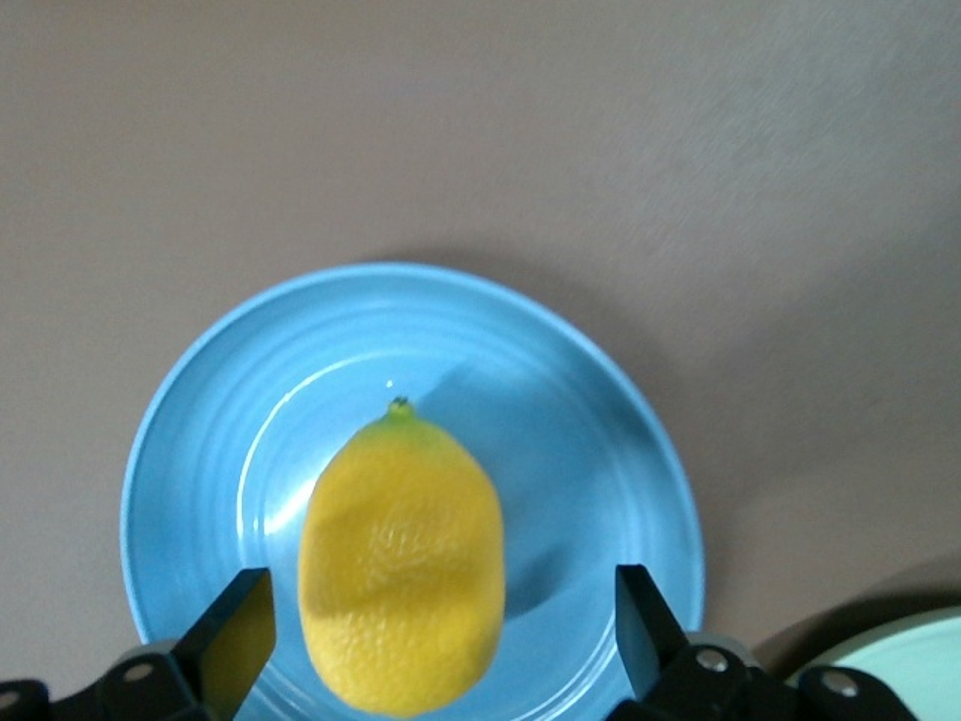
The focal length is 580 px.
Increasing the gripper's distance from the blue plate at 602,481 requires a lateral move to the left.
The photo shows the yellow-orange lemon, relative to the blue plate at 602,481, on the left.
